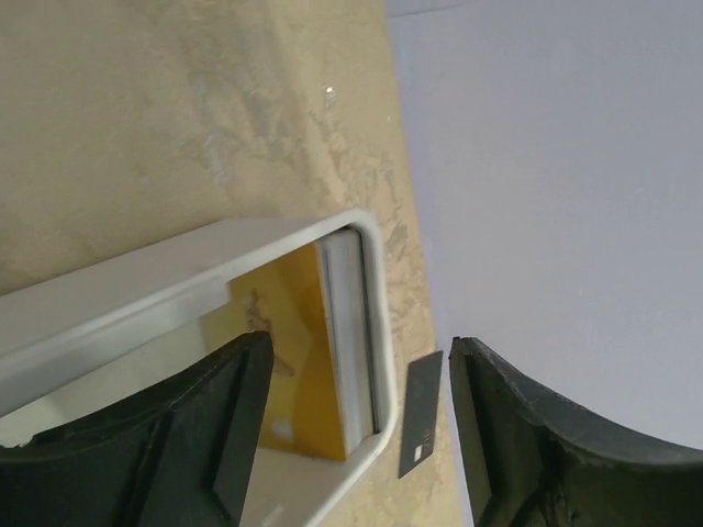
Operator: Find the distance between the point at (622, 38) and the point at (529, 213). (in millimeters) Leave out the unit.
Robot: 99
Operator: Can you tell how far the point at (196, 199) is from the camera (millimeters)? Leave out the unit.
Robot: 177
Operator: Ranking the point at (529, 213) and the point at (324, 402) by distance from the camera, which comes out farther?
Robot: point at (529, 213)
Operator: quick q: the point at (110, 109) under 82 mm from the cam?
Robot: no
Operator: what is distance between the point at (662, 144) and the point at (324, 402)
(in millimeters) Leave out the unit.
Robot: 199
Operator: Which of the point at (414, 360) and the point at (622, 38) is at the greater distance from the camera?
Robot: point at (414, 360)
